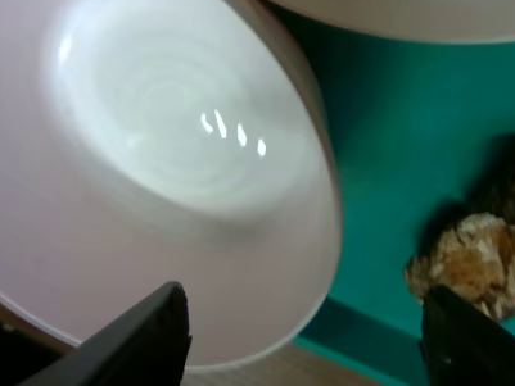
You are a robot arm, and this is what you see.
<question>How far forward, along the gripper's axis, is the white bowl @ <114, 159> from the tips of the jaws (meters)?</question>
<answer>0.060</answer>
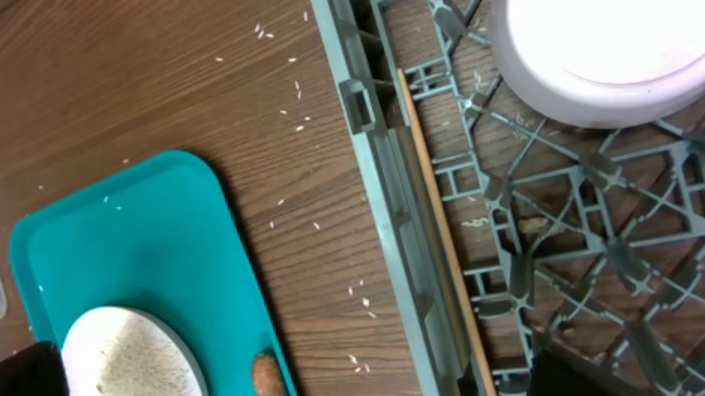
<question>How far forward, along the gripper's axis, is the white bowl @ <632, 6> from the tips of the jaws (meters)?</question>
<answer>0.150</answer>
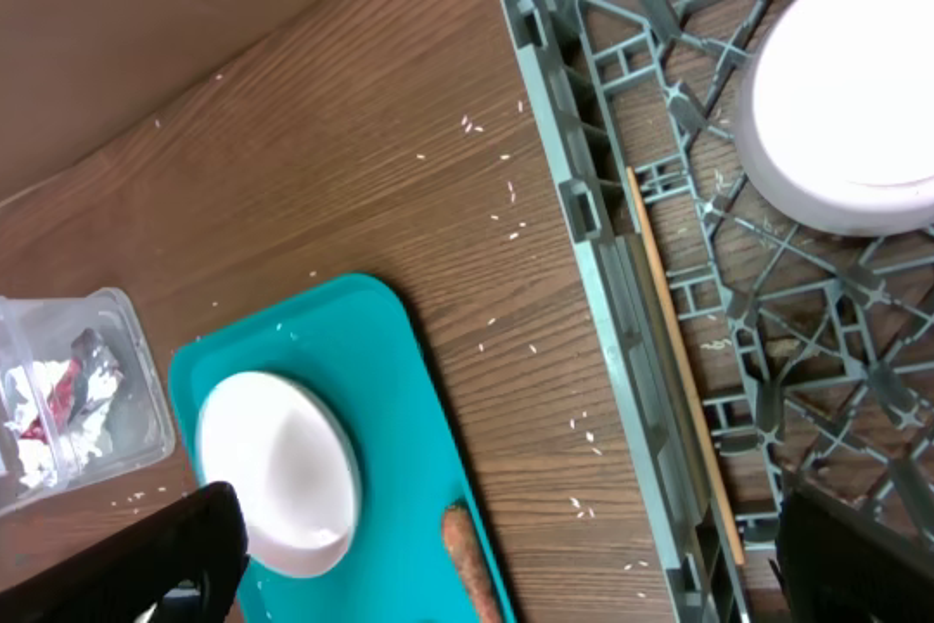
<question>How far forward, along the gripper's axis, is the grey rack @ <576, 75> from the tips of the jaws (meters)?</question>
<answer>0.260</answer>
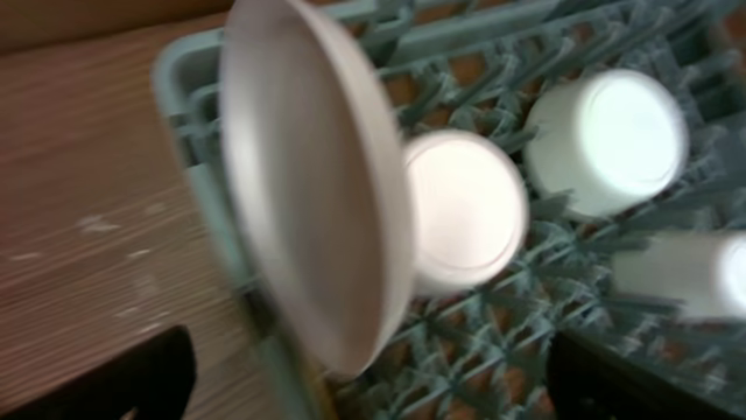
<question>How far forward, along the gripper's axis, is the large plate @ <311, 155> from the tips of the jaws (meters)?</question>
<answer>0.106</answer>
